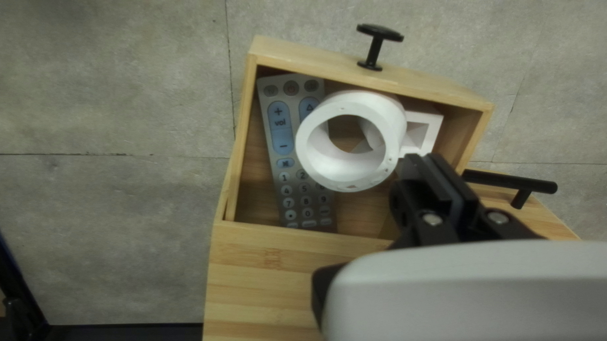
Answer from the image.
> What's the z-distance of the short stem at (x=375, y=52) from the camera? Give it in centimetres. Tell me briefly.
The distance between the lens and the short stem at (x=375, y=52) is 21.9cm.
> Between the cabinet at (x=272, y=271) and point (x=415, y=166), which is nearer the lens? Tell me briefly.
Of point (x=415, y=166) and the cabinet at (x=272, y=271), the lower depth value goes to point (x=415, y=166).
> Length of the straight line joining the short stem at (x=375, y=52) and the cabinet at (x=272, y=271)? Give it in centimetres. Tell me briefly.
The cabinet at (x=272, y=271) lies at a distance from the short stem at (x=375, y=52) of about 17.6cm.
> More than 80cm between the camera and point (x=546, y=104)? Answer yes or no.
No.
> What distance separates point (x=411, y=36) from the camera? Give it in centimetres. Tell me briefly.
Relative to the camera, point (x=411, y=36) sits at a depth of 32.9cm.
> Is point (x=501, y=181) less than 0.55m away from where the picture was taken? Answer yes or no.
Yes.
